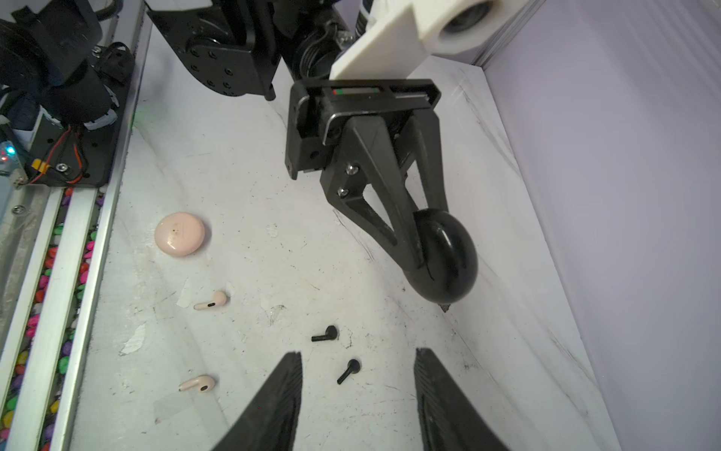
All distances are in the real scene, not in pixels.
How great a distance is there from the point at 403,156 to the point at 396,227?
5.1 centimetres

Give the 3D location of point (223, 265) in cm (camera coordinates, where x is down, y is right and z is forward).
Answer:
(5.2, -16.5, 31.4)

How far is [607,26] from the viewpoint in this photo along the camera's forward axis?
0.447 m

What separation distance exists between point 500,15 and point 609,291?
0.554 meters

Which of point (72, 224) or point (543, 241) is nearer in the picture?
point (72, 224)

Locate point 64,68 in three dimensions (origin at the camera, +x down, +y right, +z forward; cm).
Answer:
(-13.2, -27.2, 23.5)

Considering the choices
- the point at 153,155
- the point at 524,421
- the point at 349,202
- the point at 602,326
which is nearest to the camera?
the point at 349,202

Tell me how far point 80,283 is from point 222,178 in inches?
7.10

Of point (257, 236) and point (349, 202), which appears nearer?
point (349, 202)

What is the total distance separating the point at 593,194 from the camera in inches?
18.30

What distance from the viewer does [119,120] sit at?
0.328m

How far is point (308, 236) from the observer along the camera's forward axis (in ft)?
1.189

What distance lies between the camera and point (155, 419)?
0.248 m

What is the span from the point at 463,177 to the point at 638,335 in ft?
1.192

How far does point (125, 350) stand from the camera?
0.259m

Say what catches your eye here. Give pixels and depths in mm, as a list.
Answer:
- black charging case (444,262): 125 mm
- pink case (180,234): 293 mm
- table (273,253): 338 mm

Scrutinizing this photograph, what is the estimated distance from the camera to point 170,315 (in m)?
0.281

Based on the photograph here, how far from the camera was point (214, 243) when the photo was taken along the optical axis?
32.0 centimetres
